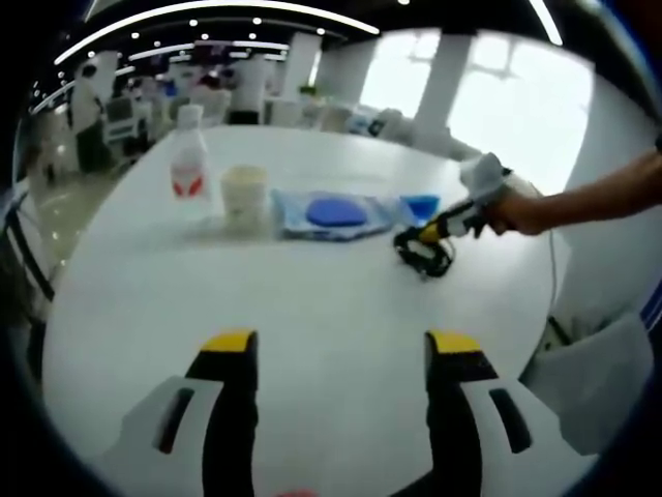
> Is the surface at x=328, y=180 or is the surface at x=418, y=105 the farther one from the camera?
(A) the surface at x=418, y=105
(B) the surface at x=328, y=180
(A)
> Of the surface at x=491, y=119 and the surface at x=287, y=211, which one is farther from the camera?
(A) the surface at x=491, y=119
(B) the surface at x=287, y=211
(A)
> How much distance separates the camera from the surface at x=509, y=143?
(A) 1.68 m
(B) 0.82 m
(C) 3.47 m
(A)
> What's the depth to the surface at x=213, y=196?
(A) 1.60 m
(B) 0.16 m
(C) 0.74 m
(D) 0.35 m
(D)
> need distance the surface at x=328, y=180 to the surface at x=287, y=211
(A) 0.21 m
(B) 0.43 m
(A)
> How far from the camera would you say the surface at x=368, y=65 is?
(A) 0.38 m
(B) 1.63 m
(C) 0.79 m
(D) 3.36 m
(D)
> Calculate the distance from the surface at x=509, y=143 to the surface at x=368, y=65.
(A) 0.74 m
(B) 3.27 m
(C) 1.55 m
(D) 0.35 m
(B)
